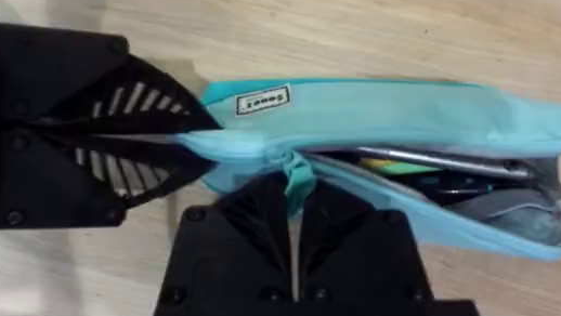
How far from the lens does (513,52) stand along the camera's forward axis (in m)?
0.27

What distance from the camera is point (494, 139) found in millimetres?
192

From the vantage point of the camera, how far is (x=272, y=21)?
10.81 inches

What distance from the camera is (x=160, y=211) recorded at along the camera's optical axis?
11.25 inches

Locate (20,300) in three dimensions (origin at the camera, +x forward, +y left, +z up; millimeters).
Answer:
(294, 190, -104)

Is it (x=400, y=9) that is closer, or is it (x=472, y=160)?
(x=472, y=160)

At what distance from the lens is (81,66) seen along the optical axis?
173mm

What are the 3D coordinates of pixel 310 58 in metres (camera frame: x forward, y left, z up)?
(0.275, -0.021, 0.069)

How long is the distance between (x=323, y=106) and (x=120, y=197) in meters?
0.11

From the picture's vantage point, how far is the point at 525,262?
10.92 inches

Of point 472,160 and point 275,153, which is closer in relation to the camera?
point 275,153

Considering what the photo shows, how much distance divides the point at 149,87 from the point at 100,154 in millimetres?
39

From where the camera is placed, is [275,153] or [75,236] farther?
[75,236]

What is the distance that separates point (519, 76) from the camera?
27.0cm

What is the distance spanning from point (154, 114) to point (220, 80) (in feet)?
0.30

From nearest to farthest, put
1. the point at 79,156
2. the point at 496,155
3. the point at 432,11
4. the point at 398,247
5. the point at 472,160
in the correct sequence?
the point at 398,247
the point at 79,156
the point at 496,155
the point at 472,160
the point at 432,11

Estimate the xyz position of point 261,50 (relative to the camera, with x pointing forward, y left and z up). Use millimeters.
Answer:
(276, 13, 75)

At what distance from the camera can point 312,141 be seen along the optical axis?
0.648ft

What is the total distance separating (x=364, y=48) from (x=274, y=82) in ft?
0.23

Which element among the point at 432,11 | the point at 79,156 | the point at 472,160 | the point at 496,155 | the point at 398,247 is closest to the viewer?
the point at 398,247

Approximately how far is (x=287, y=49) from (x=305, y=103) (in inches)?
2.80

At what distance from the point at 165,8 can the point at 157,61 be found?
37 millimetres

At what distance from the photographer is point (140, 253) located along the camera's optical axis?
28.8 cm
